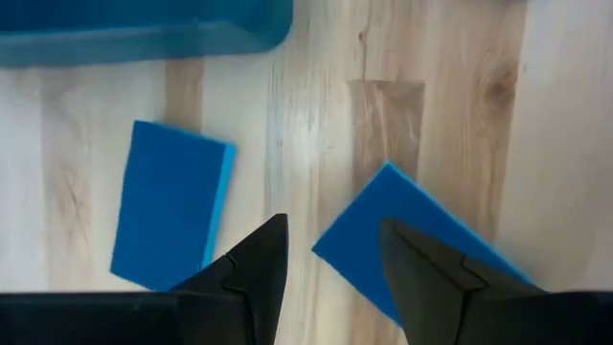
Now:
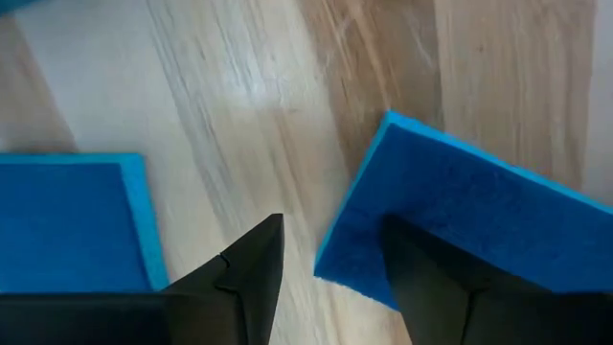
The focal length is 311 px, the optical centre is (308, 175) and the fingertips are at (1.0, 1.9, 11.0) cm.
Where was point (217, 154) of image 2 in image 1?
[279, 161]
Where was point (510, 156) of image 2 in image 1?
[452, 210]
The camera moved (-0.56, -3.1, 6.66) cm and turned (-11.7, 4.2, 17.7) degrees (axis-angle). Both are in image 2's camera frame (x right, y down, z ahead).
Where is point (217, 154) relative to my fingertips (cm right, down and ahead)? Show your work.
Match in image 1: (279, 161)
Lens distortion: small
Without the rotation = (279, 161) rotated by (11.7, -4.2, -17.7) degrees = (242, 110)
Disparity in y = 110 - 154 = -44 px
Pixels from centre = 110 - 175 = -65 px
Depth = (focal length * move down - pixels from centre * move ahead) / disparity = (311 * (-3.1) - (-65) * 6.66) / (-44) = (-964.1 - (-432.9)) / (-44) = -531.2 / (-44) = 12.1 cm
Right of the camera = (x - centre x) * depth / focal length = (217 - 308) * 12.1 / 311 = -3.5 cm
Down from the camera = (y - centre y) * depth / focal length = (154 - 175) * 12.1 / 311 = -0.8 cm
Offset = (right, down, depth) - fingertips = (-3.5, -0.8, 12.1) - (1.0, 1.9, 11.0) = (-4.5, -2.7, 1.1) cm
If I closed now, would that point be between the fingertips? no
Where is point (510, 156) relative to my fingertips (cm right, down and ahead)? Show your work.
Match in image 1: (452, 210)
Lens distortion: small
Without the rotation = (452, 210) rotated by (11.7, -4.2, -17.7) degrees = (421, 106)
Disparity in x = 421 - 510 = -89 px
Pixels from centre = 421 - 308 = 113 px
Depth = (focal length * move right - pixels from centre * move ahead) / disparity = (311 * (-0.56) - 113 * 6.66) / (-89) = (-174.16 - 752.58) / (-89) = -926.74 / (-89) = 10.4 cm
Right of the camera = (x - centre x) * depth / focal length = (510 - 308) * 10.4 / 311 = 6.8 cm
Down from the camera = (y - centre y) * depth / focal length = (156 - 175) * 10.4 / 311 = -0.6 cm
Offset = (right, down, depth) - fingertips = (6.8, -0.6, 10.4) - (1.0, 1.9, 11.0) = (5.8, -2.5, -0.6) cm
If I closed now, would that point be between the fingertips? no
